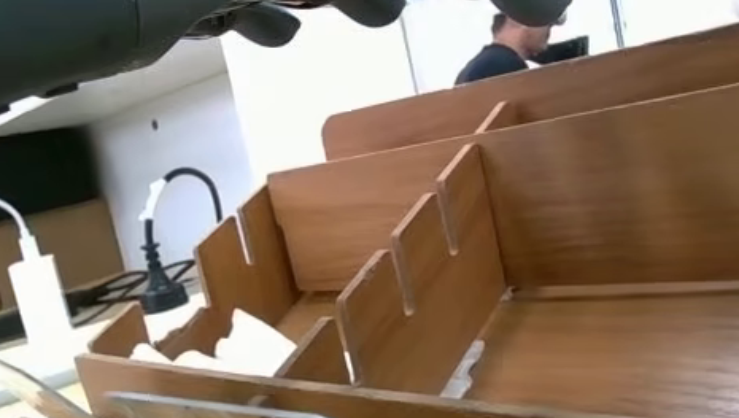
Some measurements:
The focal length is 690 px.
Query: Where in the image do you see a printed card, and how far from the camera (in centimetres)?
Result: No printed card in this image
Query: Locate the box and estimate the distance from the camera (centimetres).
Result: (644, 215), 17.5 cm
Query: Calculate the distance from the spot at (631, 229) to the spot at (723, 231). (in centimetres) Just the number.
Result: 2.2
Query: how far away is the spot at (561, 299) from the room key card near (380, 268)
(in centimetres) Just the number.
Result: Not found
Query: In this image, is the spot at (711, 142) over 10 cm away from the camera? Reply YES or NO.
Result: YES
